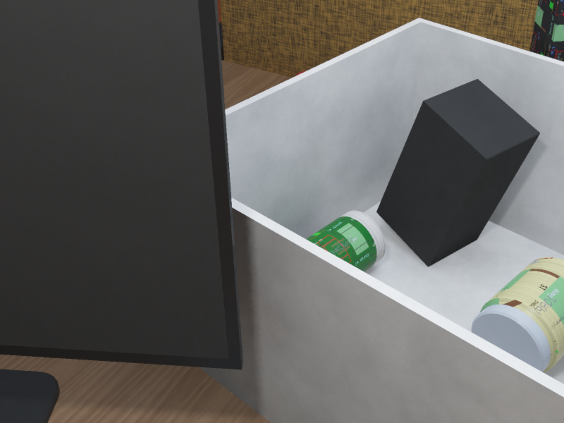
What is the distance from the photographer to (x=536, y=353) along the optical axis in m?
0.69

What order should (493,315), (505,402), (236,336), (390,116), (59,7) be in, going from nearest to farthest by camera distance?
(59,7) → (505,402) → (236,336) → (493,315) → (390,116)

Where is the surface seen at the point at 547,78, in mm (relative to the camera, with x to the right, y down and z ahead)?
(271, -136, 806)

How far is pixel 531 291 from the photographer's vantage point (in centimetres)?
71.7

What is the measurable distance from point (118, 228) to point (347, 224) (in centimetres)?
35.7

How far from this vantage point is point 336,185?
896 mm

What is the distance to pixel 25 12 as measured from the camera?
0.44m

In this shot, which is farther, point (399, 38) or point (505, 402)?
point (399, 38)

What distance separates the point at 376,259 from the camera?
33.38 inches

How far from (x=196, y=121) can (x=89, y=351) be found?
22.5 cm

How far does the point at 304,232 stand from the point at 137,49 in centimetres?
46.5

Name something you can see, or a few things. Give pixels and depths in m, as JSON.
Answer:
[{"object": "jar", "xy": [528, 315], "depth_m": 0.700}]

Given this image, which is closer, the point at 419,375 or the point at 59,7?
the point at 59,7

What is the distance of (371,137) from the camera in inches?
35.77

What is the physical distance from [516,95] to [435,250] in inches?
7.33

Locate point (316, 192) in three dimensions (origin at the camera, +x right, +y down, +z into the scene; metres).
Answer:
(0.039, -0.021, 0.874)

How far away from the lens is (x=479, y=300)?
82.9 cm

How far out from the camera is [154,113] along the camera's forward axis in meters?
0.47
